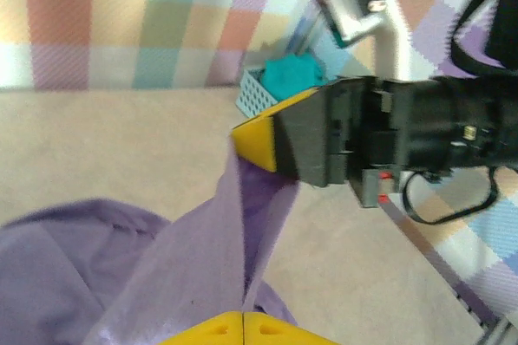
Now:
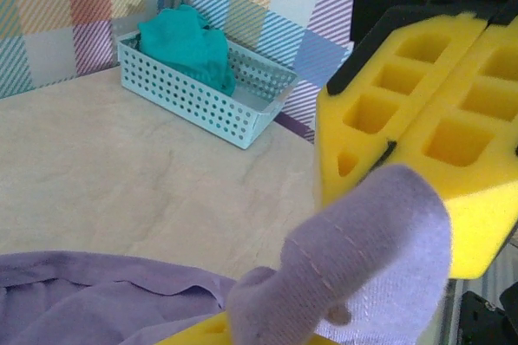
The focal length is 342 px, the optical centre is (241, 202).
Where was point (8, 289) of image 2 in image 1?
[114, 226]
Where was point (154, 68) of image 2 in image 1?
[266, 99]
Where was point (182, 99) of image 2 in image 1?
hidden
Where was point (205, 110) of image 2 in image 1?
hidden
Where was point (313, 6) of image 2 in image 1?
hidden
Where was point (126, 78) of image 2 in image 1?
[240, 99]
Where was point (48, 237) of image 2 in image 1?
[148, 201]
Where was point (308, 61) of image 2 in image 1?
hidden
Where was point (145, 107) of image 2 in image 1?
hidden
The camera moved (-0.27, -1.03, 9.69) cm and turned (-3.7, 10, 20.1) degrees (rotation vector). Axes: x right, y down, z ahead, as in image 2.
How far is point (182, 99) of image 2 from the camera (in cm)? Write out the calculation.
Match in image 1: hidden, so can't triangulate
Depth by eye ≈ 58.0 cm
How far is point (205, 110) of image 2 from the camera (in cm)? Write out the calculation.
Match in image 1: hidden, so can't triangulate
Depth by eye ≈ 57.3 cm
